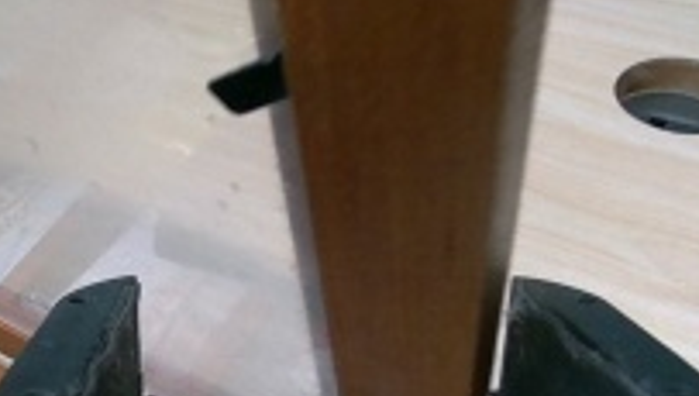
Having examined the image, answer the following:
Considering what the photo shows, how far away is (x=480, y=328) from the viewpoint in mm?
71

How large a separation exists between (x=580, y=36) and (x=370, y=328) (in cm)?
30.0

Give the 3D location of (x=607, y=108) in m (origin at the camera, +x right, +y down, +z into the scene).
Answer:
(0.099, -0.034, 0.312)

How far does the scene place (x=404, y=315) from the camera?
0.074 metres

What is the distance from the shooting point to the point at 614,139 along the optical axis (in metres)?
0.299

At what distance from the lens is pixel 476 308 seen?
0.068 metres

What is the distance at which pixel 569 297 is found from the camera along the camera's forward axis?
3.67 inches

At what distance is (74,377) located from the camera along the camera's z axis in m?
0.069

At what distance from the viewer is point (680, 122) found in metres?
0.330

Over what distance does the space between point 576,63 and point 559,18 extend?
35 millimetres

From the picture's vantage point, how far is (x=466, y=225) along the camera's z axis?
0.062m

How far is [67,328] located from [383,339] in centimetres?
3.5

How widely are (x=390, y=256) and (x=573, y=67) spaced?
285 millimetres

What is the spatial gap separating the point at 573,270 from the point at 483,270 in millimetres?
199

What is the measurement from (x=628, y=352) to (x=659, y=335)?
6.65 inches

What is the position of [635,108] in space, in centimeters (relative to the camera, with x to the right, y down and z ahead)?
(11.8, -3.6, 33.4)

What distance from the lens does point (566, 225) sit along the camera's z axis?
0.879 feet

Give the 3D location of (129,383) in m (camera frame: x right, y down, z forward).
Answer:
(-0.026, 0.022, 0.083)
